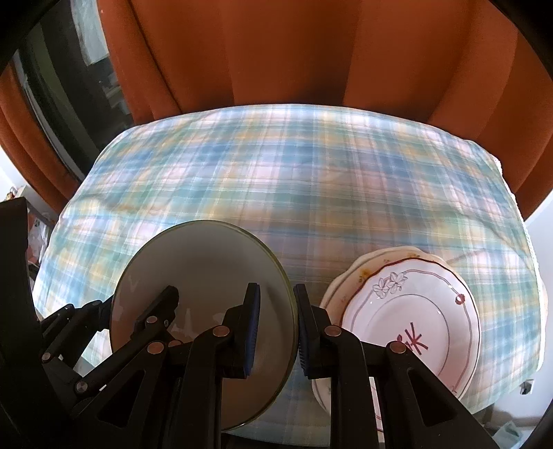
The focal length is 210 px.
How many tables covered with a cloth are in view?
One
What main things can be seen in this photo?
A checked tablecloth on a table, a round grey-brown object, some pale plates with a floral design, orange-brown curtains and a black gripper.
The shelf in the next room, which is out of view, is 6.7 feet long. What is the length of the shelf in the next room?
6.7 feet
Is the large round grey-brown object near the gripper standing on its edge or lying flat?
Standing on its edge
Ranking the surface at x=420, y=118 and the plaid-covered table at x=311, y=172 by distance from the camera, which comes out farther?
the surface at x=420, y=118
